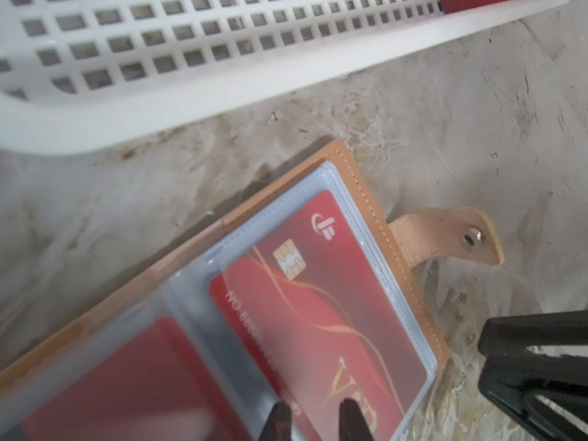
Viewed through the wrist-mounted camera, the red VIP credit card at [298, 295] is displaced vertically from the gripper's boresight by 1.6 centimeters up.
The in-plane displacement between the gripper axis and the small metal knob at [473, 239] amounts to 5.6 centimeters to the right and 2.5 centimeters up.
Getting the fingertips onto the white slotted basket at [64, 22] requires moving 6.6 centimeters to the left, 8.9 centimeters up and 4.3 centimeters forward.
